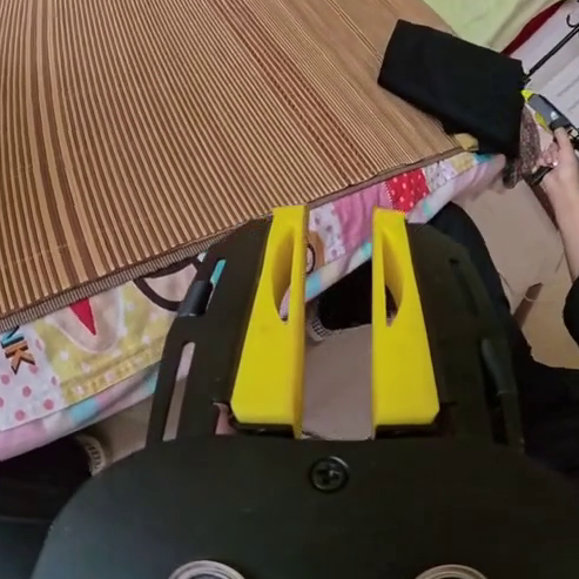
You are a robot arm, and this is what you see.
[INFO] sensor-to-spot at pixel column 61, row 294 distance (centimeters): 24.9
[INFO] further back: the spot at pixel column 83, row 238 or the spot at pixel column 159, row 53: spot at pixel column 159, row 53
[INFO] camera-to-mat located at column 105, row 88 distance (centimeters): 32.1
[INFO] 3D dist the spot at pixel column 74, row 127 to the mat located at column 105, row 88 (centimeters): 7.1
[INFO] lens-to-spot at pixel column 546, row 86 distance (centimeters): 148.3
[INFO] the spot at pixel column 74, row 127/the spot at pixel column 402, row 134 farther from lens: spot at pixel column 402, row 134
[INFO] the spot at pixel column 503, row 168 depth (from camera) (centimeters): 71.0
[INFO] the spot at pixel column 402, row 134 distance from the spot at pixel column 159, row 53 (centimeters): 41.7
